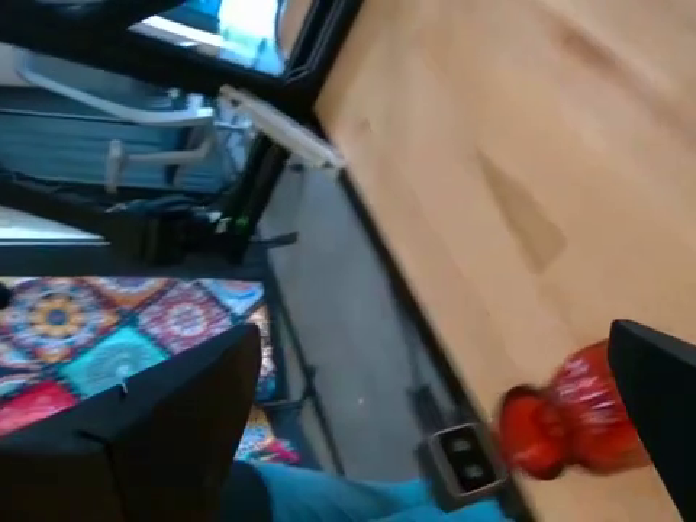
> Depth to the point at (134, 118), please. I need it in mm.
From the viewpoint of this photo, the point at (134, 118) is 1990 mm away.
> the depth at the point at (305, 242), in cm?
Seen from the camera, the point at (305, 242) lies at a depth of 235.5 cm.
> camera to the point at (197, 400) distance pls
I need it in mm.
The z-distance from the camera to the point at (197, 400) is 80 mm.
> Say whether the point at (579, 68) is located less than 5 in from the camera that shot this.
nope
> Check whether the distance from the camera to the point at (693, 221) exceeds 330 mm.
nope
